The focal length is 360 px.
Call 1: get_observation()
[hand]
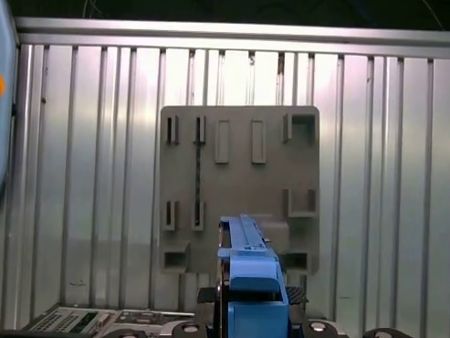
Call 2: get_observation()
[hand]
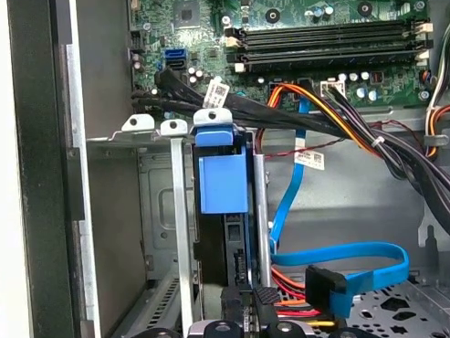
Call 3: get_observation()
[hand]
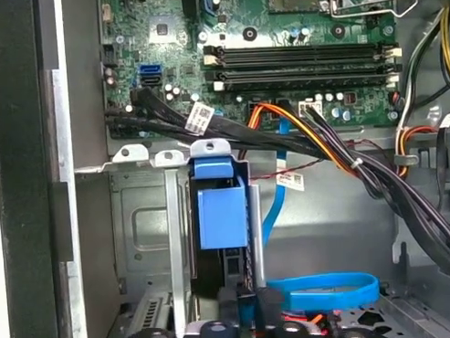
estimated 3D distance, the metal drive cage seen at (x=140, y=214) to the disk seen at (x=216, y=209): 0.6 ft.
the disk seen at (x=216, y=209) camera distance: 0.5 ft.
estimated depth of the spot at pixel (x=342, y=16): 1.0 ft.
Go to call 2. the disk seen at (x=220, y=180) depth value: 0.5 ft.
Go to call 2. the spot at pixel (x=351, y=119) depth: 0.8 ft.
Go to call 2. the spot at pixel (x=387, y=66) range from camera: 1.0 ft.
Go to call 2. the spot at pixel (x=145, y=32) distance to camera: 1.0 ft.
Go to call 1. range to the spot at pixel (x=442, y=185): 1.6 ft.
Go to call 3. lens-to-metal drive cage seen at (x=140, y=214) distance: 1.0 ft.
